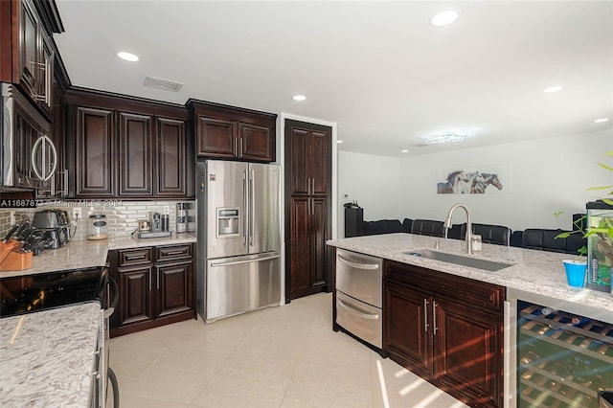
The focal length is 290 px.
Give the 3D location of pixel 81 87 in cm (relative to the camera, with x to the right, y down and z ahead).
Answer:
(-221, -115, 288)

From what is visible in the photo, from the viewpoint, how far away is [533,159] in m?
5.74

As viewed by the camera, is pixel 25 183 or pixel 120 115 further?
pixel 120 115

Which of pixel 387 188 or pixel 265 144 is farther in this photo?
pixel 387 188

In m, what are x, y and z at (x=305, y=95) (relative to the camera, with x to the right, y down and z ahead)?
(-0.02, -1.16, 3.11)

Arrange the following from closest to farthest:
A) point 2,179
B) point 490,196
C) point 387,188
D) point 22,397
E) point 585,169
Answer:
1. point 22,397
2. point 2,179
3. point 585,169
4. point 490,196
5. point 387,188

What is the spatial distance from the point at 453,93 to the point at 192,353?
3630 mm

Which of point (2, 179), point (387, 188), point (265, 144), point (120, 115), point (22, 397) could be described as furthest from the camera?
point (387, 188)

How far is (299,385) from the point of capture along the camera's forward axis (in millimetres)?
2172

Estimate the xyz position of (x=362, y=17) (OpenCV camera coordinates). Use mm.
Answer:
(339, -1126, 1767)

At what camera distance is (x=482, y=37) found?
1991 millimetres

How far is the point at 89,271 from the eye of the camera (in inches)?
73.2

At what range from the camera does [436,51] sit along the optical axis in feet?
7.15

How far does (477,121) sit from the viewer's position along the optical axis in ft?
14.0

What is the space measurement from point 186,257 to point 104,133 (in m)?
1.55

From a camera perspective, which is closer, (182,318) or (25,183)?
(25,183)

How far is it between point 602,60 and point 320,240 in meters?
3.28

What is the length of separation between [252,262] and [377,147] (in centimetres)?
418

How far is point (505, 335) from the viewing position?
1669 mm

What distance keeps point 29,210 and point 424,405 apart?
11.6ft

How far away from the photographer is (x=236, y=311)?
3.34 meters

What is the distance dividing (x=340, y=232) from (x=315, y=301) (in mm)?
3354

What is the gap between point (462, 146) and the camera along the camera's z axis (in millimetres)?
6492
